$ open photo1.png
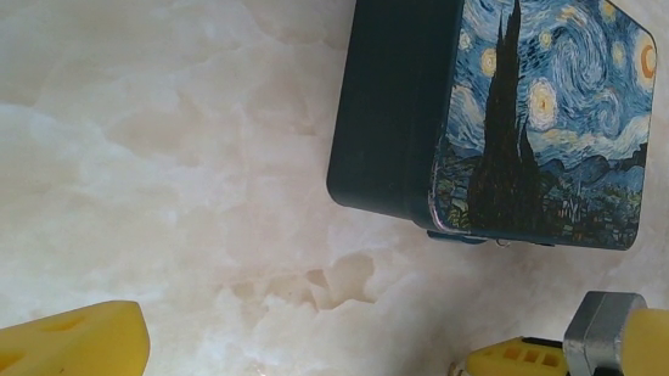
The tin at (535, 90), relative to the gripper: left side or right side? The tin at (535, 90) is positioned to the gripper's right.
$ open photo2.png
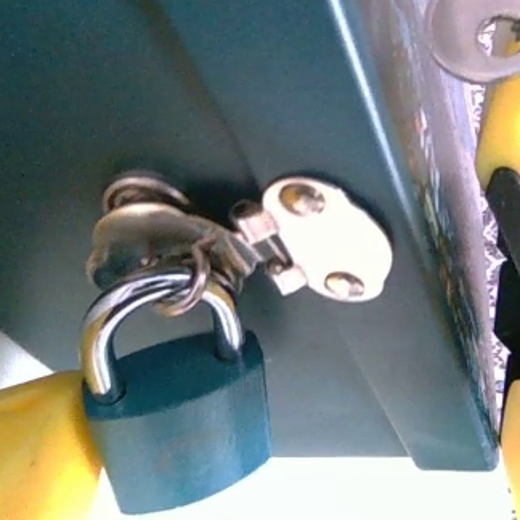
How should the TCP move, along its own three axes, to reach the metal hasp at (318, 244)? Your fingertips get to the metal hasp at (318, 244) if you move the hand 0.1 inches to the right, 1.3 inches up and 0.3 inches back.
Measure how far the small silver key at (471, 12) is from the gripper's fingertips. The gap from the gripper tips to the small silver key at (471, 12) is around 2.4 inches.
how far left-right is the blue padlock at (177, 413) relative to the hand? Relative to the jaws, the side-to-side position of the blue padlock at (177, 413) is 0.6 inches to the left.
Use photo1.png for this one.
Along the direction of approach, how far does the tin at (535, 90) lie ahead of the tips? Ignoring sideways offset, the tin at (535, 90) is ahead of the fingertips along the gripper's axis by 5.2 inches.
